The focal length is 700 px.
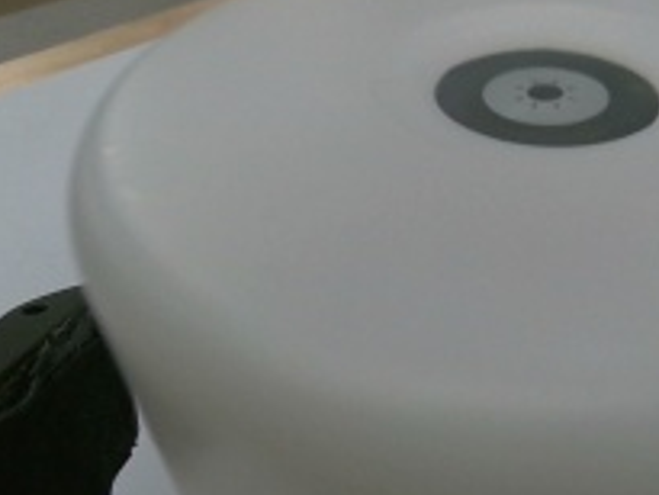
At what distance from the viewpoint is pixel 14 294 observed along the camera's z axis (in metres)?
0.24

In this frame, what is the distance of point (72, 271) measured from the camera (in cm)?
24.4

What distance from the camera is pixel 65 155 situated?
308mm

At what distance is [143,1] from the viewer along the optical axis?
5.405ft
